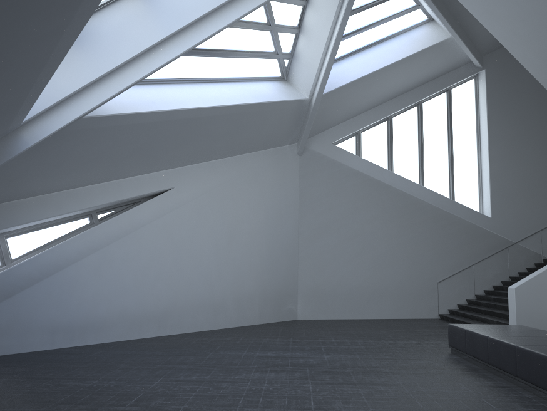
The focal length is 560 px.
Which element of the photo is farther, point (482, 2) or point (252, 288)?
point (252, 288)

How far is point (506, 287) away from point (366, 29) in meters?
10.0

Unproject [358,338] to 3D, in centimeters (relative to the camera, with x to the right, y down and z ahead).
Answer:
(206, 320, 1339)

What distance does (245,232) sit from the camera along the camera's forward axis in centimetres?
1644

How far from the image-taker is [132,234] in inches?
506

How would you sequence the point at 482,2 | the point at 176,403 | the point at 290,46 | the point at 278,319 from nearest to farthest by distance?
the point at 176,403 → the point at 482,2 → the point at 290,46 → the point at 278,319

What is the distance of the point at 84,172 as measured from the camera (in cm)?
1187

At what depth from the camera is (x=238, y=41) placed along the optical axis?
1450 centimetres

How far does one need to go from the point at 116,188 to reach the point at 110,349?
147 inches

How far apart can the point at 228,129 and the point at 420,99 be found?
8.96 m

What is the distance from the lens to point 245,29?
14.3 metres

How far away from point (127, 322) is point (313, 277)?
25.6ft

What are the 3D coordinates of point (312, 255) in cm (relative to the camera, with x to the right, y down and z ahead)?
(134, 170, 1897)

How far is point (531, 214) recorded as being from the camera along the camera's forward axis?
2126 centimetres

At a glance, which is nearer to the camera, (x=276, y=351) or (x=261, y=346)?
(x=276, y=351)

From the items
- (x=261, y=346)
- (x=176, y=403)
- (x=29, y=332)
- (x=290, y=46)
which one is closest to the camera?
(x=176, y=403)

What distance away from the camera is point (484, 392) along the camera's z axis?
741cm

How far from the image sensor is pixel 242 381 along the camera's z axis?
314 inches

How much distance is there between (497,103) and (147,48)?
15740mm

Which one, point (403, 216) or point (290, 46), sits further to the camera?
point (403, 216)

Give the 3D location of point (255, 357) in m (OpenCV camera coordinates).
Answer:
(-0.34, 2.78, 10.26)

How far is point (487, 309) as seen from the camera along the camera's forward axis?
1734 centimetres

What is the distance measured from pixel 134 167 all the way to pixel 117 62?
3.42 metres
